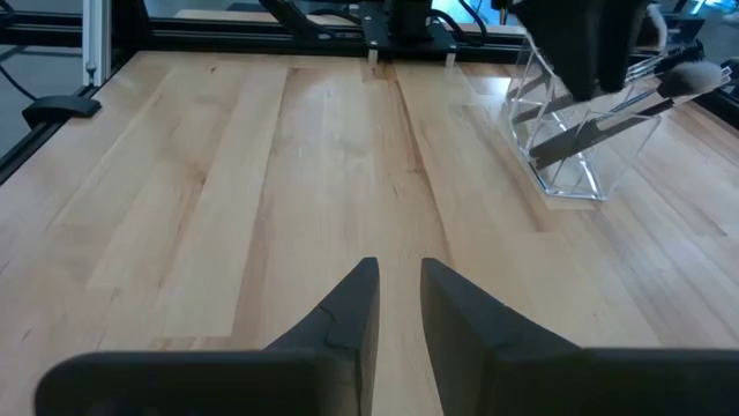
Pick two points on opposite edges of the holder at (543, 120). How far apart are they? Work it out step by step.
True size ≈ 14.1 cm
Opposite edges: (505, 103), (638, 152)
Size in the image = √((638 - 505)² + (152 - 103)²) = 142 px
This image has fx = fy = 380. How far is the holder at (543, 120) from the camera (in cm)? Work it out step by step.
Distance from the camera = focal length × true size / size in the image = 380 × 14.1 / 142 = 37.7 cm
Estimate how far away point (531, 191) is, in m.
0.32
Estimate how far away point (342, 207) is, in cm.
28.9
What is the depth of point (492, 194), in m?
0.31
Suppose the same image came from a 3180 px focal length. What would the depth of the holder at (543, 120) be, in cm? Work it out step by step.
Distance from the camera = focal length × true size / size in the image = 3180 × 14.1 / 142 = 315.8 cm
